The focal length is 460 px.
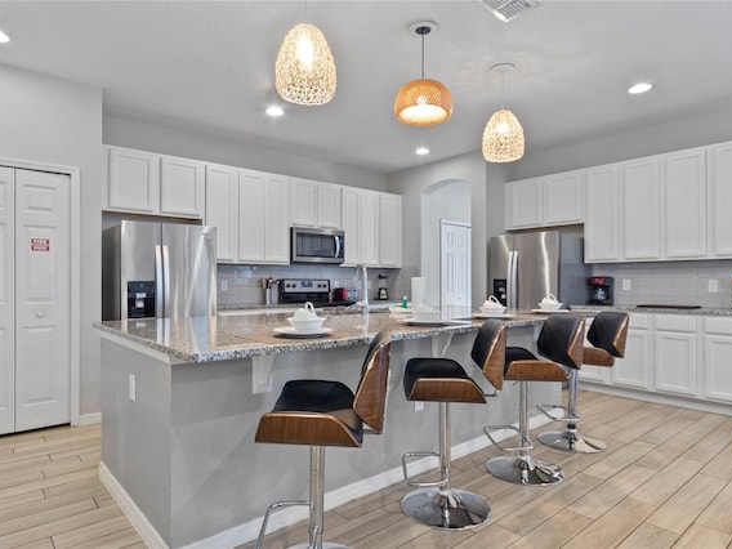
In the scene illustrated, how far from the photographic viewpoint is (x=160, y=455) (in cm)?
190

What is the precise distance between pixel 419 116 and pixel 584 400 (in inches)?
132

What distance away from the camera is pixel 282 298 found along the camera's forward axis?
555 cm

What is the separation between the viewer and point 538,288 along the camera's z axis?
514cm

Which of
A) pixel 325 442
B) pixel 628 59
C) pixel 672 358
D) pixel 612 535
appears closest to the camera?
pixel 325 442

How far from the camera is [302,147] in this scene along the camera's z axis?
564 centimetres

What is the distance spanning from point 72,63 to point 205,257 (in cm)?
178

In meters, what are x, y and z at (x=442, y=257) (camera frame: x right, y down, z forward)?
(1.14, -0.26, 6.98)

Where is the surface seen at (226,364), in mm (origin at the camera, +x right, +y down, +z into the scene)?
(-598, 383, 1963)

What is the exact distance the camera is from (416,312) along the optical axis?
2.53m

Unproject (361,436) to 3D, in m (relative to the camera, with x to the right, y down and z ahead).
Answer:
(-0.02, 0.56, 1.60)

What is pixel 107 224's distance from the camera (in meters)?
4.42

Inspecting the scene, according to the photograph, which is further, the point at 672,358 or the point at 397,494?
the point at 672,358

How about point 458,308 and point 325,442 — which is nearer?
point 325,442

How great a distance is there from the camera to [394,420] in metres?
2.66

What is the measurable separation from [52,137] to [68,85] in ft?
1.49

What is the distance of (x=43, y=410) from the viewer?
138 inches

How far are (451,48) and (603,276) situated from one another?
132 inches

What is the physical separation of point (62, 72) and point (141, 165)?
1.00 meters

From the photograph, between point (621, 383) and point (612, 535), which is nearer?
point (612, 535)

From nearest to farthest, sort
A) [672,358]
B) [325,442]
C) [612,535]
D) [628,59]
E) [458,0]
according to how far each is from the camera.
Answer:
[325,442], [612,535], [458,0], [628,59], [672,358]

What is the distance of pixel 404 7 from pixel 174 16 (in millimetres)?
1399

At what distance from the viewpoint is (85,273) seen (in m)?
3.74
